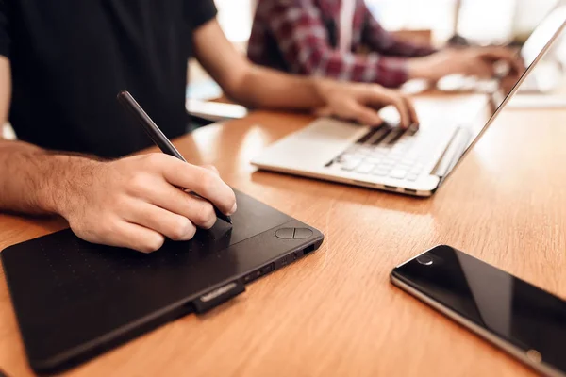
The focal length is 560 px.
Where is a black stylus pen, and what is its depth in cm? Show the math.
Position in the image: (157, 136)
Edge pixels: (121, 91), (228, 222)
Span in pixels = √((228 − 121)² + (222 − 91)²) = 169 px
Physical span ≈ 12.5 cm
Depth = focal length × physical span / span in pixels = 560 × 12.5 / 169 = 41.4 cm
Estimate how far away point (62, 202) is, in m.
0.421
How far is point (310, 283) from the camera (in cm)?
37.0
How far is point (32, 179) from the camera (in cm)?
45.0
